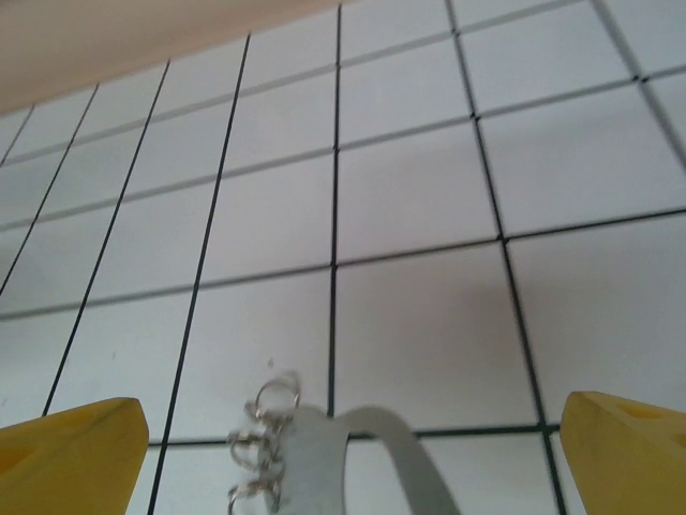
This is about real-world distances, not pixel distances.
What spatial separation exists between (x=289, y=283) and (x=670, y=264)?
20.2cm

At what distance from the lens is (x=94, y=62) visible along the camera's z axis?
0.510m

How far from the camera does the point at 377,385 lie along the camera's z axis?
218 mm

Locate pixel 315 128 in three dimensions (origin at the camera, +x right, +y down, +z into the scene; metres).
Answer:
(-0.021, -0.105, 0.334)

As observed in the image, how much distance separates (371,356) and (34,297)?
28.7 cm

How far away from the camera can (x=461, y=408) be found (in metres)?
0.200

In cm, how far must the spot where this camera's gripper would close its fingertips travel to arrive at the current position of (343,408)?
13.1

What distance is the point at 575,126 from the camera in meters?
0.259

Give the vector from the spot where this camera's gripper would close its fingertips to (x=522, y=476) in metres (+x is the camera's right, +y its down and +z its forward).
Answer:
(0.075, 0.057, 0.086)

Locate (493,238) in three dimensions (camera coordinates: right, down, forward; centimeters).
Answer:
(8.5, -1.3, 23.8)

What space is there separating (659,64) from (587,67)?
0.039 metres

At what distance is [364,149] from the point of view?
1.000ft

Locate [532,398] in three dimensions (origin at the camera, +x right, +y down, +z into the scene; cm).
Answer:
(8.7, 6.2, 19.3)

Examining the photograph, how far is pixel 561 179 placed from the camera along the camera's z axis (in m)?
0.244

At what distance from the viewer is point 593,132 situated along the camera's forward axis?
253mm

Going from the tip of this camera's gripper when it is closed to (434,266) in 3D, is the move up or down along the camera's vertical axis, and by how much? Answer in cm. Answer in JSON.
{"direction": "up", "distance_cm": 3.2}

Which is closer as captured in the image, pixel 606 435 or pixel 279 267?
pixel 606 435

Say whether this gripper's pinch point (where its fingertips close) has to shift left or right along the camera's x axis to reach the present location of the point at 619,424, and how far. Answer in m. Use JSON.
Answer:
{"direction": "right", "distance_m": 0.047}

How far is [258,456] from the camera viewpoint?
8.60 inches

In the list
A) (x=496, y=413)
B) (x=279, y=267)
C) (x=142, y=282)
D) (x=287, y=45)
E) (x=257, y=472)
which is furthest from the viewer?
(x=287, y=45)

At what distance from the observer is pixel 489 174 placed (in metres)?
0.261

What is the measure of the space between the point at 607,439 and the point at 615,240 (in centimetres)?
17.2

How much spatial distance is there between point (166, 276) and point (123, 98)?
0.888 feet

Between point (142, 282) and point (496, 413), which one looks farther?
point (142, 282)

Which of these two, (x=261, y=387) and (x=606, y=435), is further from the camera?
(x=261, y=387)

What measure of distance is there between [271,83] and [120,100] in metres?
0.195

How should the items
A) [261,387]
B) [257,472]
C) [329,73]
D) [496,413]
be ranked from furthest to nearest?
[329,73]
[261,387]
[257,472]
[496,413]
